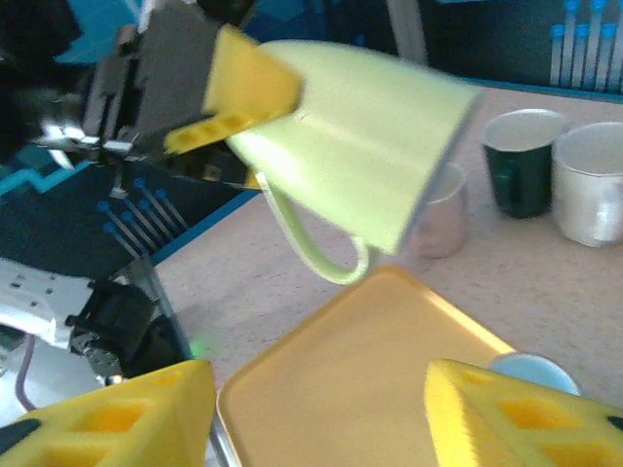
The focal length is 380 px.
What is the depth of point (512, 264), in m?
0.433
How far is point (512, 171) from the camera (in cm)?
40.8
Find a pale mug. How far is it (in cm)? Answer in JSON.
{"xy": [360, 153], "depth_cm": 15.2}
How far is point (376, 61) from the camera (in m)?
0.159
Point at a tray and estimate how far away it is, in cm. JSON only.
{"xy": [332, 396], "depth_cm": 39.4}
